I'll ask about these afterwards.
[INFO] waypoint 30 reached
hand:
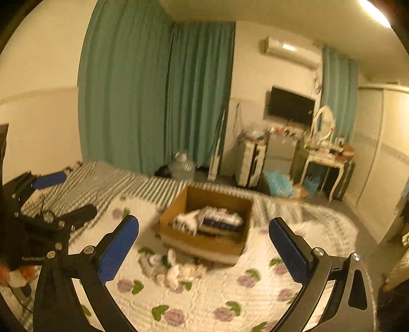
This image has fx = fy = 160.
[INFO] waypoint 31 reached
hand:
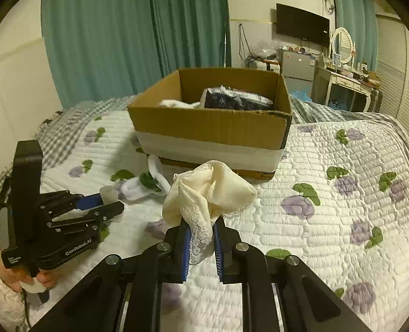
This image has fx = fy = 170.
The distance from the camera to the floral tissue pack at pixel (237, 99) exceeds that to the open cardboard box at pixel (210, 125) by 0.06 metres.
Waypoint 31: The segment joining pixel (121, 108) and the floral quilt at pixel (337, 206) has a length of 0.57 metres.
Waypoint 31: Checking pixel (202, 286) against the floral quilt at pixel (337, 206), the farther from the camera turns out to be the floral quilt at pixel (337, 206).
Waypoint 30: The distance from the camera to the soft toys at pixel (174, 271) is 0.31 metres.
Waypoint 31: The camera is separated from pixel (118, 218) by 0.21 metres.
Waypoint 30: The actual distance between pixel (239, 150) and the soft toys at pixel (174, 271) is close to 1.94 metres.
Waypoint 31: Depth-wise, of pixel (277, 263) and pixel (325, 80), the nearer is pixel (277, 263).
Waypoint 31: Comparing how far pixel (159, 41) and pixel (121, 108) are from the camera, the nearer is pixel (121, 108).
